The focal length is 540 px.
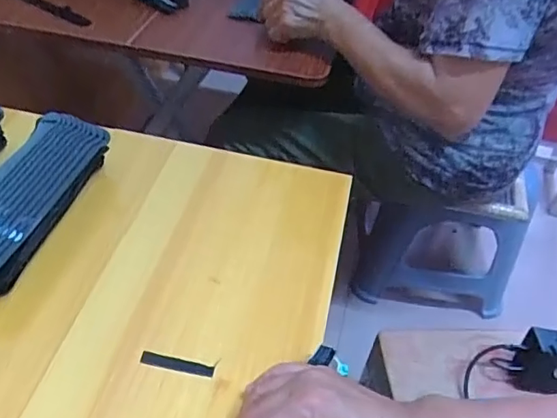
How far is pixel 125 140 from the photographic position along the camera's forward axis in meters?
0.646

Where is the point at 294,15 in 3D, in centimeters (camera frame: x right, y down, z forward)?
(2.0, -26.1, 73.6)

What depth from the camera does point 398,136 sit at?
2.594 feet

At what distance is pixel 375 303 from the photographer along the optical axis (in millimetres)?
1131

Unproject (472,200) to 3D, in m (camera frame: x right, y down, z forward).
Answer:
(0.296, -0.012, 0.852)

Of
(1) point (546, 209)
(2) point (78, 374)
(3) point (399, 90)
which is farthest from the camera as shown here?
(1) point (546, 209)

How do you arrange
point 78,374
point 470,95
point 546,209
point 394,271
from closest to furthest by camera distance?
point 78,374
point 470,95
point 394,271
point 546,209

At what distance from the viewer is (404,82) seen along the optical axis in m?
0.700

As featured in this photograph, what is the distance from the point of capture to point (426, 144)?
78.0cm

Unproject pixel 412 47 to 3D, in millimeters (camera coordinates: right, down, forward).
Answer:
(162, -197, 674)

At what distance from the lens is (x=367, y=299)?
112.8cm

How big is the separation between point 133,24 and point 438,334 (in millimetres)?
663

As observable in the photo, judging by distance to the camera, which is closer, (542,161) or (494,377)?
(494,377)

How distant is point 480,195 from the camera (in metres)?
0.837

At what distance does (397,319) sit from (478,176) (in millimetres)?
452

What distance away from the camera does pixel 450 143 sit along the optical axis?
77.1 cm

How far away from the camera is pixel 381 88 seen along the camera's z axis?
0.736 m

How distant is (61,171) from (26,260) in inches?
3.87

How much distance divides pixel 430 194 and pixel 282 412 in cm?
56.2

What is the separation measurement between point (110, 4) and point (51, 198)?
0.458 m

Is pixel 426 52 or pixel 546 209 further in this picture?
pixel 546 209

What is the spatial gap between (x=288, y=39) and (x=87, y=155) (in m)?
0.352

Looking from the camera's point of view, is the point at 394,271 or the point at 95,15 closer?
the point at 95,15
